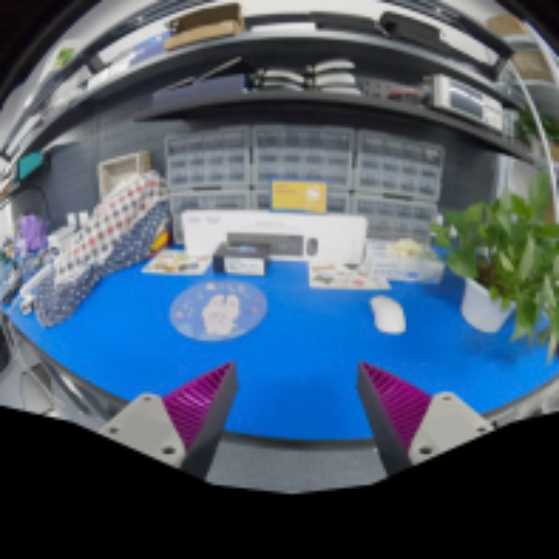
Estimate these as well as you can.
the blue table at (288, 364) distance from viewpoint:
0.39m
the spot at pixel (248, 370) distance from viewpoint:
0.38m
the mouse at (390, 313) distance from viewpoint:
0.45m
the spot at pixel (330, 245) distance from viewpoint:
0.67m
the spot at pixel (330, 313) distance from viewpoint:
0.51m
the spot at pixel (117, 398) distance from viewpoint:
0.31m
